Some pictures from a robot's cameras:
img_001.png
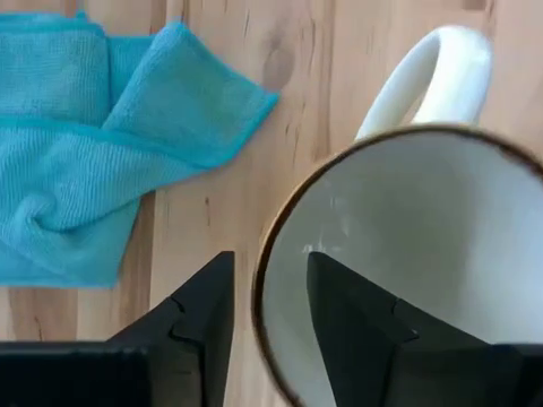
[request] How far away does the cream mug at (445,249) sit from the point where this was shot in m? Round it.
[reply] About 0.13 metres.
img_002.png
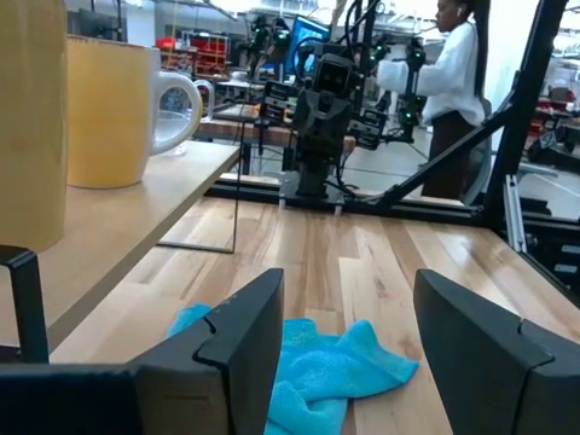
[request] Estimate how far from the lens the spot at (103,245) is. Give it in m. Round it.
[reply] About 0.22 metres.
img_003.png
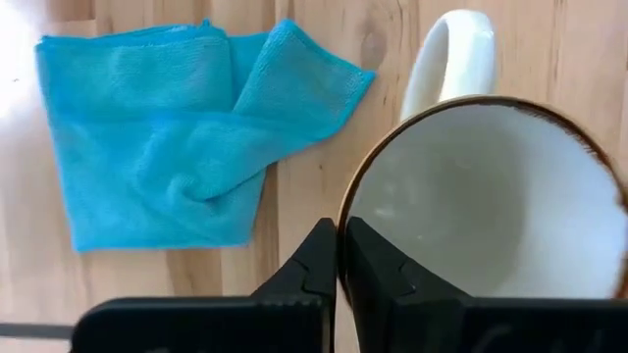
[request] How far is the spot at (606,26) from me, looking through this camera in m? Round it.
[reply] About 0.20 metres.
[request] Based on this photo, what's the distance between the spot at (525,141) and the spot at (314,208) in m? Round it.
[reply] About 0.14 metres.
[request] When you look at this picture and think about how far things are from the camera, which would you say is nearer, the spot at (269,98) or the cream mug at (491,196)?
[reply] The cream mug at (491,196).
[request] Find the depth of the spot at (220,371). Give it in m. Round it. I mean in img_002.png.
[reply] About 0.06 metres.
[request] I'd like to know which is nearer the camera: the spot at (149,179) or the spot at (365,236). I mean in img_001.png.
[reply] The spot at (365,236).
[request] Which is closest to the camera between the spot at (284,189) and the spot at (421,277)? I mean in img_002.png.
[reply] The spot at (421,277).
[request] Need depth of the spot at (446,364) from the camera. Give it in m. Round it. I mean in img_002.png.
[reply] About 0.08 metres.
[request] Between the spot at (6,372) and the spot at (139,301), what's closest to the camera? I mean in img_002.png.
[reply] The spot at (6,372).
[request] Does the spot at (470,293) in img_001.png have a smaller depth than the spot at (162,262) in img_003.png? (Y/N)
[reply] Y.
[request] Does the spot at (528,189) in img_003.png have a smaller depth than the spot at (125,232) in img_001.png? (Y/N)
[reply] Y.
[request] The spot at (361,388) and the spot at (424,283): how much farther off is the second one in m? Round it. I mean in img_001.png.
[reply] About 0.06 metres.
